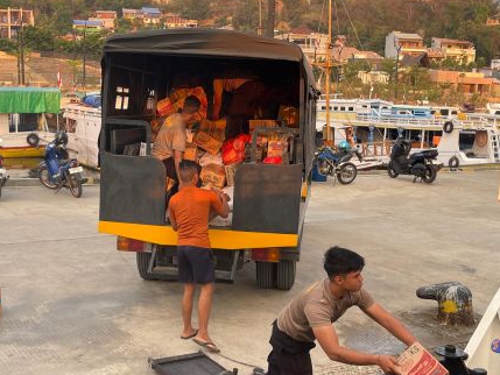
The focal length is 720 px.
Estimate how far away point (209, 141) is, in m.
8.578
